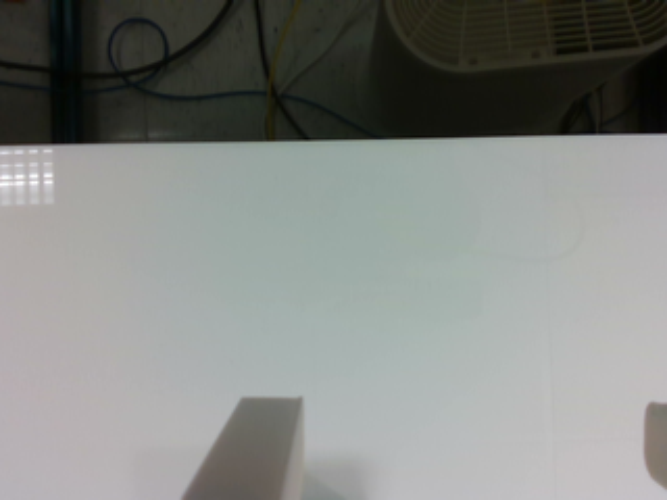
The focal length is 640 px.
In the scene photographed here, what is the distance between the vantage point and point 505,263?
308mm

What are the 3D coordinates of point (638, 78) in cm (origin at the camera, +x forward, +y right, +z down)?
(138.9, 65.5, -36.7)

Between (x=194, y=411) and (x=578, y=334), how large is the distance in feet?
0.616

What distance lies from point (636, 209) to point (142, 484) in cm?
27.1

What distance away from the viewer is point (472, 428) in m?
0.309

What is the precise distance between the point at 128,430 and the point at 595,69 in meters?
0.836

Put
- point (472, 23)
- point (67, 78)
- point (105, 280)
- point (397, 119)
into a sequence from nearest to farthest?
1. point (105, 280)
2. point (472, 23)
3. point (397, 119)
4. point (67, 78)

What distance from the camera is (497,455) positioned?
0.309 m

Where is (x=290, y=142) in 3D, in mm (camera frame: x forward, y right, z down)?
(309, -21, -51)

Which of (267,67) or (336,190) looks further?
(267,67)

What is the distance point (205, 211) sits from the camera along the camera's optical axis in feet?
1.010

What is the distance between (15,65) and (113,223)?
1.219 m

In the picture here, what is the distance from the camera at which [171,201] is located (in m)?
0.308

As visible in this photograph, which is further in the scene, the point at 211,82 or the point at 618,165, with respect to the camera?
the point at 211,82

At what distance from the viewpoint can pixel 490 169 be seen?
30.8cm

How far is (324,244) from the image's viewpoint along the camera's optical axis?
30.8 centimetres

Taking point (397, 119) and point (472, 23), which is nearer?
point (472, 23)

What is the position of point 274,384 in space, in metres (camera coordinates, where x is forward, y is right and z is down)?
(0.308, -0.029, 0.066)

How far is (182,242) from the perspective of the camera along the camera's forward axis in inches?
12.12

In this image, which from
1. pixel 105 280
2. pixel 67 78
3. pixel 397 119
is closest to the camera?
pixel 105 280

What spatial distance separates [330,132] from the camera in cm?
136.1

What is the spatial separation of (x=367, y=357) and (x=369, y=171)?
0.090m

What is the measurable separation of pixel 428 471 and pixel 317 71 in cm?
115.4
